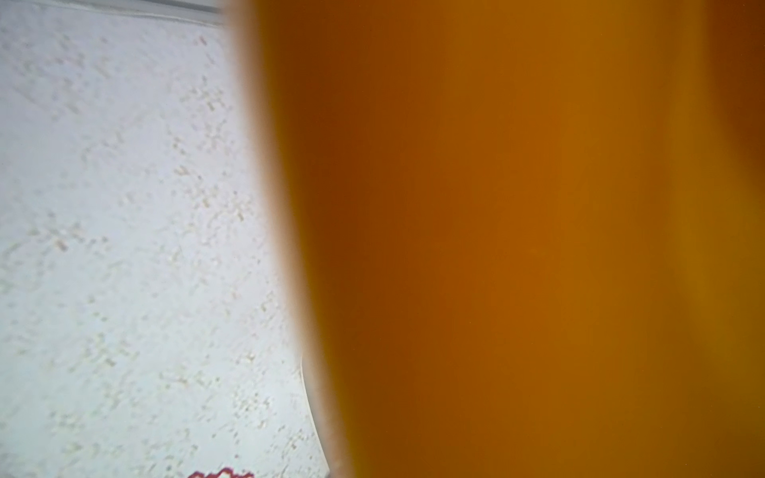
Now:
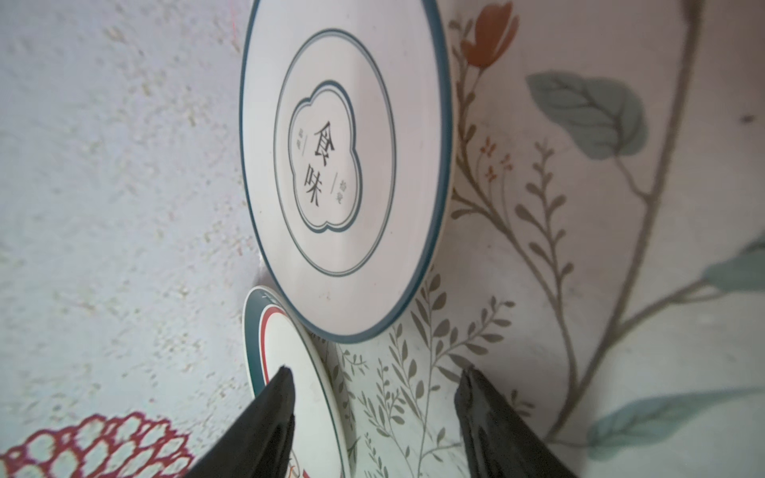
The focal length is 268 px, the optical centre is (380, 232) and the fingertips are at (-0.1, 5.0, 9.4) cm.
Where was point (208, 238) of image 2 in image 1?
[264, 307]
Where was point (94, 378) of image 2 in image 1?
[192, 440]
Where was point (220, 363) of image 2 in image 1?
[288, 417]
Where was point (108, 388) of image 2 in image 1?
[203, 448]
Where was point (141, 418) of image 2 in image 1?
[230, 473]
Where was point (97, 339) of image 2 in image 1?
[192, 407]
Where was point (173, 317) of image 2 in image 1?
[245, 380]
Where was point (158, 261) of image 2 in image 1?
[229, 335]
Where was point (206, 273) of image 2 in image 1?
[266, 337]
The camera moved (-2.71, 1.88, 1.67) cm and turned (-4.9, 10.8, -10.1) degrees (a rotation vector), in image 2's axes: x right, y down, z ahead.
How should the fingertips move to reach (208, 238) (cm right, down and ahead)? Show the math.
In image 1: (264, 307)
Lens distortion: small, but non-square pixels can throw off triangulation
Estimated depth ≈ 23.4 cm
Right of the camera = (x − centre x) × depth / focal length = (208 − 380) × 23.4 / 268 = -15.0 cm
Down from the camera = (y − centre y) × depth / focal length = (238 − 232) × 23.4 / 268 = 0.5 cm
Offset = (right, down, depth) − fingertips = (-15.0, 0.5, 23.4) − (-0.1, 5.0, 9.4) = (-14.9, -4.5, 14.0) cm
Would closing now pinch that exact spot? no
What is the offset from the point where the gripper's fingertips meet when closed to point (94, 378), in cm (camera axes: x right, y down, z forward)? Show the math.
In image 1: (192, 440)
Lens distortion: small, but non-square pixels can throw off triangulation
Estimated depth ≈ 20.2 cm
Right of the camera ≈ -21.7 cm
Down from the camera ≈ 10.4 cm
Offset = (right, down, depth) − fingertips = (-21.7, 10.4, 20.2) − (-0.1, 5.0, 9.4) = (-21.6, 5.4, 10.8) cm
Would closing now pinch that exact spot? no
